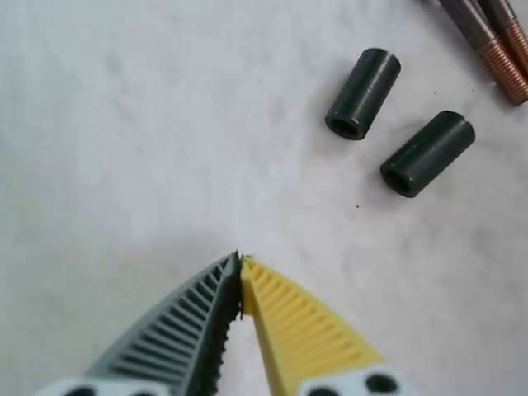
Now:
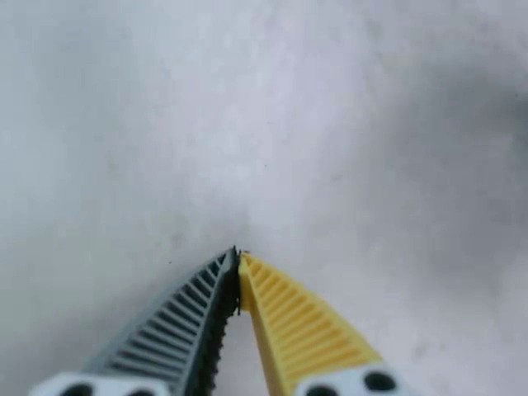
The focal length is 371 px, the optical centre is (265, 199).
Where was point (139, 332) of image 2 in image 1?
on the gripper
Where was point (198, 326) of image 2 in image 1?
on the gripper
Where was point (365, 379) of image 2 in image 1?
on the gripper
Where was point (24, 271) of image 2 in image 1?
out of view
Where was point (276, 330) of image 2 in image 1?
moved
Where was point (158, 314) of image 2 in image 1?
on the gripper
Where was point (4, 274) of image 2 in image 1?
out of view
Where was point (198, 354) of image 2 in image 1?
on the gripper
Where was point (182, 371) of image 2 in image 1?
on the gripper
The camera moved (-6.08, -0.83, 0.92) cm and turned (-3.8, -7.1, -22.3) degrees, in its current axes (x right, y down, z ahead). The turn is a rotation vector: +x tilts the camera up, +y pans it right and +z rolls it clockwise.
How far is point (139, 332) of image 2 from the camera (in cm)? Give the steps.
In image 1: it moves with the camera, so can't triangulate
Depth ~ 8.8 cm
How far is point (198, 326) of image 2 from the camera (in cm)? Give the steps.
In image 1: it moves with the camera, so can't triangulate
Depth ~ 9.5 cm
